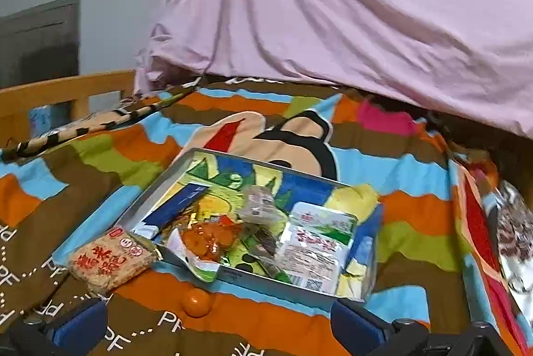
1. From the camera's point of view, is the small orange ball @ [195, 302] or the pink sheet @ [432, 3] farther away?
The pink sheet
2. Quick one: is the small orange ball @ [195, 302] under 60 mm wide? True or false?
True
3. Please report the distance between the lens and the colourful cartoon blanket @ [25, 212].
~43.3 cm
